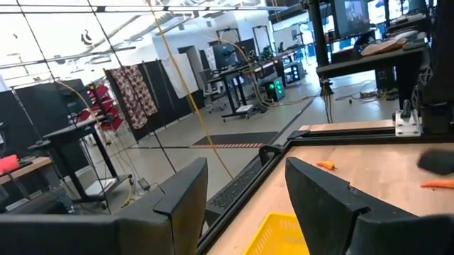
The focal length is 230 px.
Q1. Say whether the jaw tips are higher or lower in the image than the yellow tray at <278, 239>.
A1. In the image, the jaw tips appear higher than the yellow tray at <278, 239>.

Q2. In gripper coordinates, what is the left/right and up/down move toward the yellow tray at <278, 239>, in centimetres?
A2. It's 7.1 centimetres right and 24.4 centimetres down.

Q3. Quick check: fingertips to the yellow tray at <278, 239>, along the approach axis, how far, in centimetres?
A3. 19.6 centimetres more.

